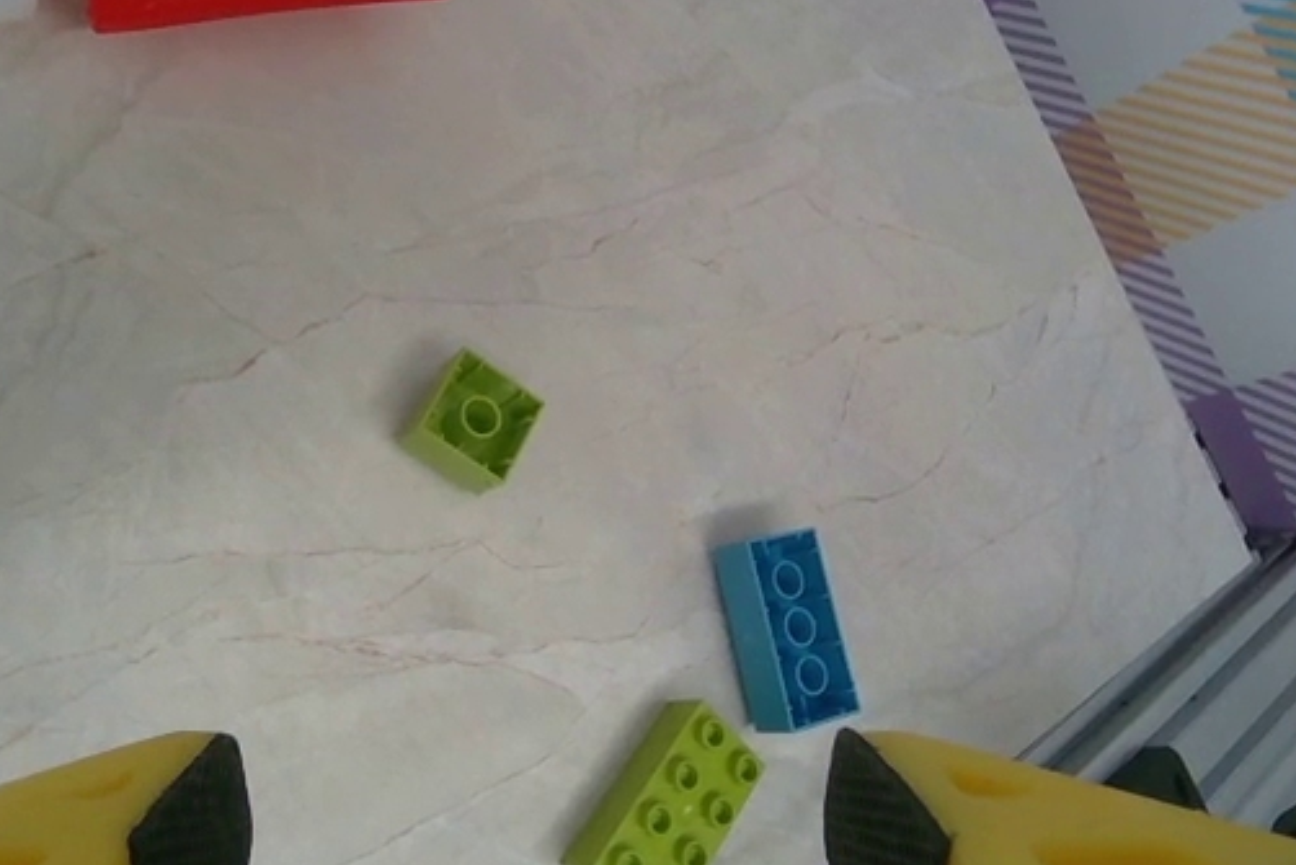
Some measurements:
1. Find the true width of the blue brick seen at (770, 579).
37 millimetres.
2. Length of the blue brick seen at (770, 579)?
64 millimetres.
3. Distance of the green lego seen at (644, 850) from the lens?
296 millimetres.
